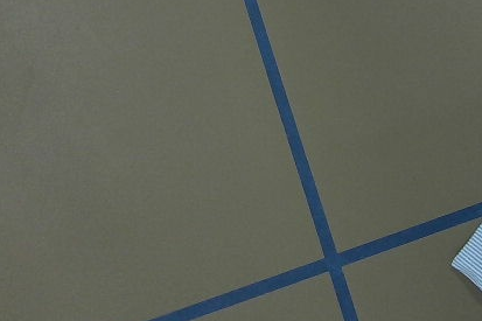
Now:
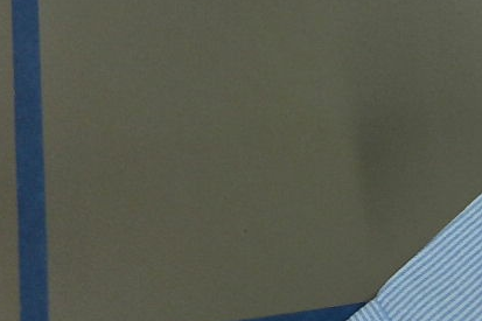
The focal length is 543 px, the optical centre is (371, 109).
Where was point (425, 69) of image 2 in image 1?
[477, 90]
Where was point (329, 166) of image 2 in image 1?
[441, 152]
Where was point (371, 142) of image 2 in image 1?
[459, 135]
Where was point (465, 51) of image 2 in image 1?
out of view
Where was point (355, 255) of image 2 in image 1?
[466, 194]
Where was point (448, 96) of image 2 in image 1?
out of view
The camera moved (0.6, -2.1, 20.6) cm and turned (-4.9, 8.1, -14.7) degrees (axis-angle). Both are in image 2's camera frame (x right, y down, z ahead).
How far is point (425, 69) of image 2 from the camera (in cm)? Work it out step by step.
Match in image 1: (477, 90)
Lens distortion: small
Without the rotation = (477, 90) rotated by (4.9, -8.1, 14.7) degrees = (407, 62)
Parallax in x = 407 - 425 = -18 px
Pixels from centre = 407 - 371 = 36 px
Depth = (focal length · move right - pixels from centre · move ahead) / parallax = (543 · 0.6 - 36 · 20.6) / (-18) = (325.8 - 741.6) / (-18) = -415.8 / (-18) = 23.1 cm
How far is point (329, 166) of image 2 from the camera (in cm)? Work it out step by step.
Match in image 1: (441, 152)
Lens distortion: small
Without the rotation = (441, 152) rotated by (4.9, -8.1, 14.7) degrees = (357, 112)
Parallax in y = 112 - 166 = -54 px
Pixels from centre = 112 - 109 = 3 px
Depth = (focal length · move down - pixels from centre · move ahead) / parallax = (543 · (-2.1) - 3 · 20.6) / (-54) = (-1140.3 - 61.8) / (-54) = -1202.1 / (-54) = 22.3 cm
